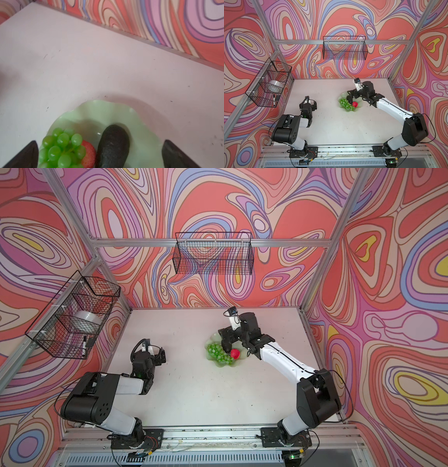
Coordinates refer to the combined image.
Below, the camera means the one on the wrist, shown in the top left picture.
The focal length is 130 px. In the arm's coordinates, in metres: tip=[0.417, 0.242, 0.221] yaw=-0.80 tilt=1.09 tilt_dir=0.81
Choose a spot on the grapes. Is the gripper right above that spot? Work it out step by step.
Grapes: at (62, 158)
Spot straight below the gripper: (106, 161)
Error right in the image ≈ -0.061 m
Error up in the image ≈ 0.002 m
Image right, in the arm's axes = (cos(yaw), sin(yaw)) = (cos(-0.80), sin(-0.80)) = (0.697, -0.717)
Image up, in the arm's axes = (-sin(yaw), cos(yaw)) = (0.717, 0.697)
Move = error right × image right + error up × image up = -0.061 × (0.697, -0.717) + 0.002 × (0.717, 0.697) = (-0.041, 0.045) m
Target = tip + move = (0.417, 0.242) + (-0.041, 0.045) = (0.376, 0.287) m
Length of the move = √((-0.041)² + 0.045²) = 0.061 m
Lined up (within 0.02 m)? 0.061 ≥ 0.02, so no
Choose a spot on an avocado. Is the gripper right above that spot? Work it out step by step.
Avocado: at (112, 153)
Spot straight below the gripper: (106, 161)
Error right in the image ≈ 0.010 m
Error up in the image ≈ 0.009 m
Image right, in the arm's axes = (cos(yaw), sin(yaw)) = (cos(-0.80), sin(-0.80)) = (0.697, -0.717)
Image up, in the arm's axes = (-sin(yaw), cos(yaw)) = (0.717, 0.697)
Move = error right × image right + error up × image up = 0.010 × (0.697, -0.717) + 0.009 × (0.717, 0.697) = (0.013, -0.001) m
Target = tip + move = (0.417, 0.242) + (0.013, -0.001) = (0.430, 0.241) m
Length of the move = √(0.013² + (-0.001)²) = 0.013 m
Lined up (within 0.02 m)? 0.013 < 0.02, so yes
